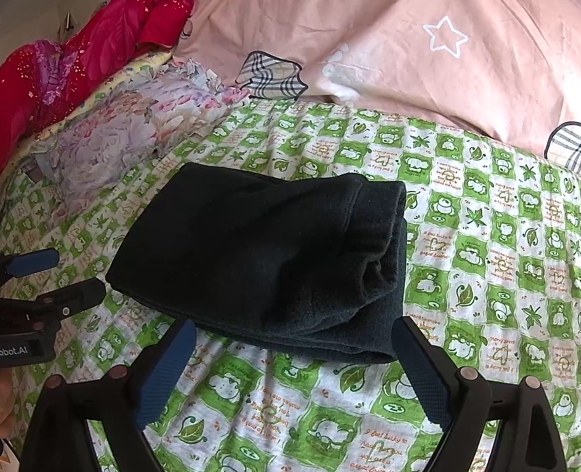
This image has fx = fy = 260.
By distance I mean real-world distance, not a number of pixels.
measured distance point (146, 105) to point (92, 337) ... 43cm
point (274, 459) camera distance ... 12cm
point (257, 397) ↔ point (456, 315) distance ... 17cm
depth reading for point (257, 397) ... 16cm
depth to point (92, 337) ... 19cm
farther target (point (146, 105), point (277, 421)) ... Point (146, 105)
